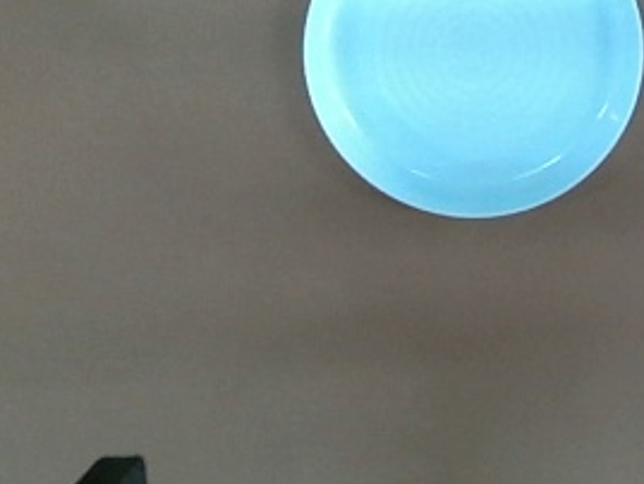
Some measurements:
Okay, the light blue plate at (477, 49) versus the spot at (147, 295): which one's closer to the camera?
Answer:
The light blue plate at (477, 49) is closer to the camera.
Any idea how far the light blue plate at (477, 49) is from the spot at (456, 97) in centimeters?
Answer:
Roughly 3.0 centimeters in a straight line.
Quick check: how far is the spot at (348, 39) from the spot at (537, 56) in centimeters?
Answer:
I get 10.5 centimeters.
